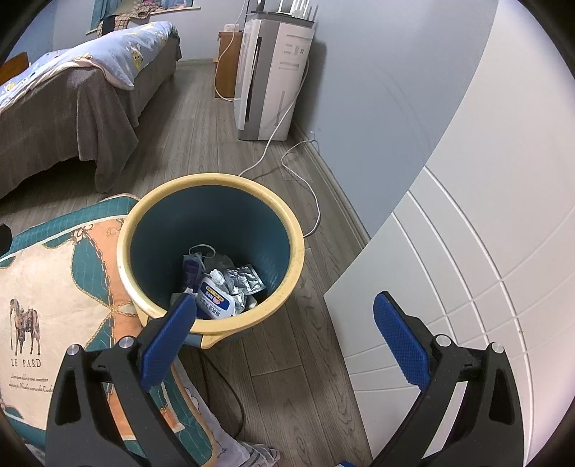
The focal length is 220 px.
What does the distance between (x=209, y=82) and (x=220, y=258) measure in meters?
1.793

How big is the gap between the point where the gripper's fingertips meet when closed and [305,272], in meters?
0.460

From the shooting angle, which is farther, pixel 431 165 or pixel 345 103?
pixel 345 103

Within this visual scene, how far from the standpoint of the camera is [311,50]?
71.5 centimetres

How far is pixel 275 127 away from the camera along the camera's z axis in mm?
914

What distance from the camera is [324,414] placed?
0.359 metres

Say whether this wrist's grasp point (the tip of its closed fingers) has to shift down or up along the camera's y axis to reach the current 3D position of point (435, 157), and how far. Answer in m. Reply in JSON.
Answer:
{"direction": "up", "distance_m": 0.130}

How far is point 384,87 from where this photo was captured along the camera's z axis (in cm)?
43.7

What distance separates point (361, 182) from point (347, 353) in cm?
46.6

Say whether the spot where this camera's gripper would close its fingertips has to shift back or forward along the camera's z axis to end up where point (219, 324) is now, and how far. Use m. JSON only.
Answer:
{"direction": "forward", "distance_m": 0.080}

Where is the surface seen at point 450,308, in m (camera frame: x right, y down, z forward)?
(0.198, 0.087, 0.199)

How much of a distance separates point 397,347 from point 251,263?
1.336 ft

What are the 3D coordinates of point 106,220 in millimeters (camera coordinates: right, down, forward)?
(-294, -25, 276)

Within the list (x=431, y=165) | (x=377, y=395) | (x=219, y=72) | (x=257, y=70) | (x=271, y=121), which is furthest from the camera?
(x=219, y=72)

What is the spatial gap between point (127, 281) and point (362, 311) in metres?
0.384

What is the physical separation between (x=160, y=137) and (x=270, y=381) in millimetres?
1067

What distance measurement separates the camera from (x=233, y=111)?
1.130 meters

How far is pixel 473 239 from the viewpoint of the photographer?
17.1 cm

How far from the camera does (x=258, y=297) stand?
416 millimetres

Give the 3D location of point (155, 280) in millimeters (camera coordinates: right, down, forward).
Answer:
(-220, 77, 326)

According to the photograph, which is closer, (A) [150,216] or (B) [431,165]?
(B) [431,165]

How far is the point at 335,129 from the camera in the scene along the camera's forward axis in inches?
27.39

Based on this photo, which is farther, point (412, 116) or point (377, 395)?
point (412, 116)

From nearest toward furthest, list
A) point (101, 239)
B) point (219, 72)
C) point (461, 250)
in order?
point (461, 250) < point (101, 239) < point (219, 72)

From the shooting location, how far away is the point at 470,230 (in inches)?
6.88

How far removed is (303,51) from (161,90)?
4.307 ft

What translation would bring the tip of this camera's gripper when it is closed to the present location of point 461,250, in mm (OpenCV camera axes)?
(195, -19, 57)
